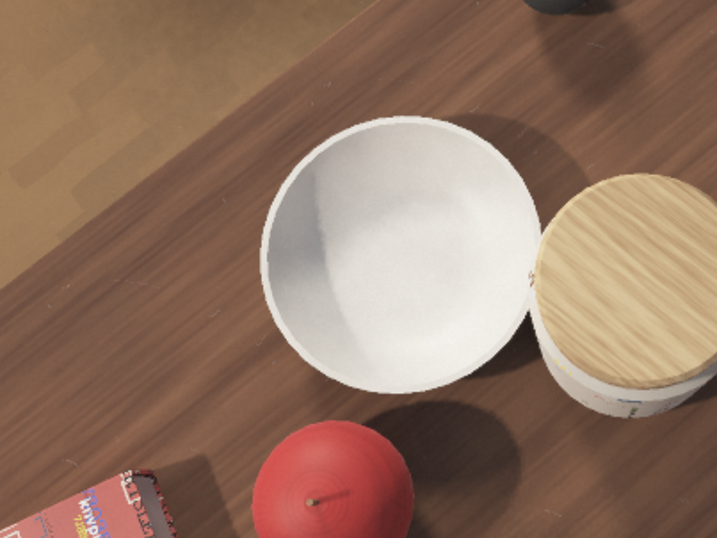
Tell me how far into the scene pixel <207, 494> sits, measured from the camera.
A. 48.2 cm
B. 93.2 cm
A
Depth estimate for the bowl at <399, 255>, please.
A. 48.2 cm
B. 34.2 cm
A
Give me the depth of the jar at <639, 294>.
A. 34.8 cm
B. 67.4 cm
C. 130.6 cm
A
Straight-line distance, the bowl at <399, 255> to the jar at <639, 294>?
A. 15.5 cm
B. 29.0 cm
A
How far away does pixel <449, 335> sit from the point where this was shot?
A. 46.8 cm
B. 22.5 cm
A
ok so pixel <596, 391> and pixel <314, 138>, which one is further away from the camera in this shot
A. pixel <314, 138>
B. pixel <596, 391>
A
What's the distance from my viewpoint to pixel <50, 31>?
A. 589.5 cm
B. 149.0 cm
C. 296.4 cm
B
